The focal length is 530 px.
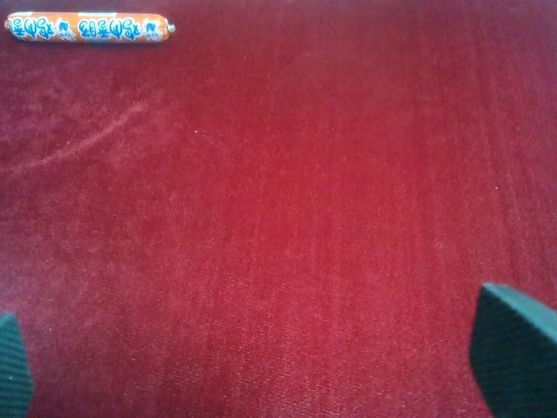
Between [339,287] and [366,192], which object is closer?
[339,287]

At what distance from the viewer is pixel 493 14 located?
57.1 centimetres

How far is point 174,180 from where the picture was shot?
0.454 metres

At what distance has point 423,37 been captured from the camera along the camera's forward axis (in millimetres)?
551

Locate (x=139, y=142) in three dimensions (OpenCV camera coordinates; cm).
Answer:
(-12.9, -7.0, 48.0)

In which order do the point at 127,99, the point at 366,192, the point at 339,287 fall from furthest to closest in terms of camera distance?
the point at 127,99, the point at 366,192, the point at 339,287

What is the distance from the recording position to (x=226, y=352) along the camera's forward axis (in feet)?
1.219

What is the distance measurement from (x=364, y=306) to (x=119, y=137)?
0.875ft

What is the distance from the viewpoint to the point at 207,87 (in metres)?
0.517

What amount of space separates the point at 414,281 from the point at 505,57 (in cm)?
27.3

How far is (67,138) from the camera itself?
48.6 cm

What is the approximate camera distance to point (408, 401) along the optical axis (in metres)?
0.350

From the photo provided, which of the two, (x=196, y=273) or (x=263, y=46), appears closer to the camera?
(x=196, y=273)

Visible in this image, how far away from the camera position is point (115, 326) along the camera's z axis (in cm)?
38.5

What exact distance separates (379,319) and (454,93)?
0.795 ft

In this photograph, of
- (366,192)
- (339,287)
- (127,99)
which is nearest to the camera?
(339,287)

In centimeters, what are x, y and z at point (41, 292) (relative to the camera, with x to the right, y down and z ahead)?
(-18.1, 5.3, 40.2)

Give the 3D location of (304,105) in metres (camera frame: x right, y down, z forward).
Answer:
(0.019, -0.107, 0.499)

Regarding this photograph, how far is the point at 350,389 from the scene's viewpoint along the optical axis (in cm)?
35.5

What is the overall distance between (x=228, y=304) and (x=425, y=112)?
25.2 centimetres

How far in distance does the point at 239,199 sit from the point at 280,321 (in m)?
0.113

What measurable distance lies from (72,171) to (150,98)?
0.103 meters

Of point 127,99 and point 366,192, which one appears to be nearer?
point 366,192
